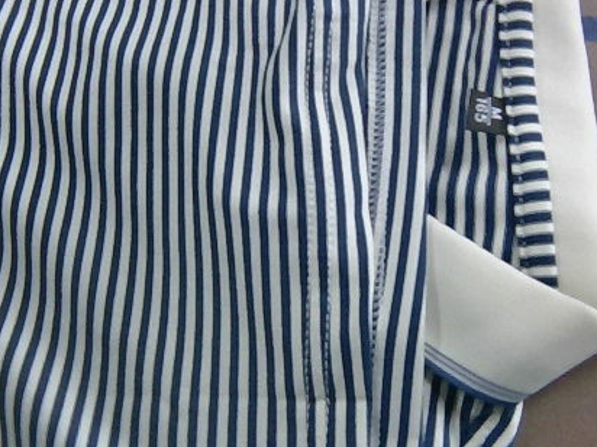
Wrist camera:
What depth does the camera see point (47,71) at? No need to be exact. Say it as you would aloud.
Ten inches
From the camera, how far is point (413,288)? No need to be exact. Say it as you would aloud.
Eight inches
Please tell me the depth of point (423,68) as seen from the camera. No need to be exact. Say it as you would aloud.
Nine inches
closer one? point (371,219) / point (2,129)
Point (371,219)
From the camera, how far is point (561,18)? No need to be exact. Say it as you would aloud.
Nine inches
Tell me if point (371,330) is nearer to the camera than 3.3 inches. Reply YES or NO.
NO
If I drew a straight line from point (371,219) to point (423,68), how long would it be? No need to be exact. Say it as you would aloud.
Two inches
